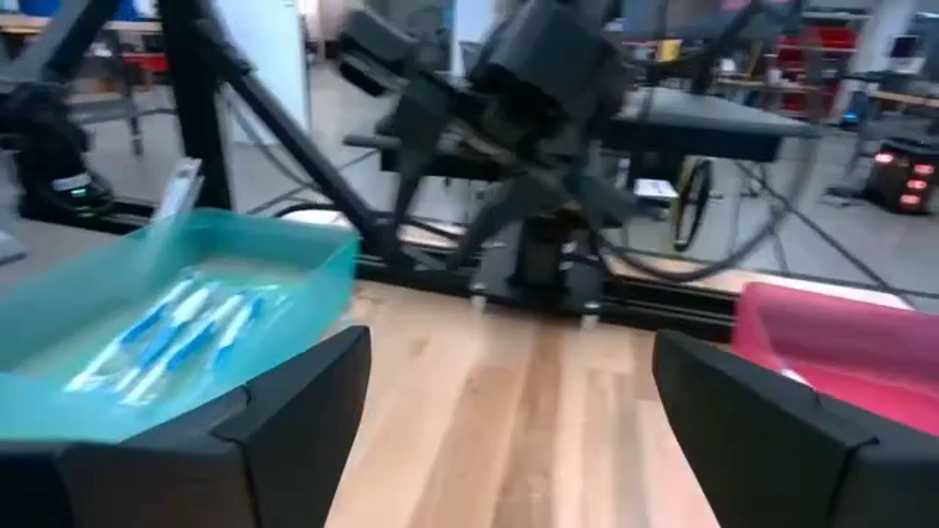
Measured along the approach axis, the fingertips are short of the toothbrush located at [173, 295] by 29.6 cm.
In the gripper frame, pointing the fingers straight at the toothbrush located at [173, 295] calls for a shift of 27.9 cm to the left and 12.0 cm down.
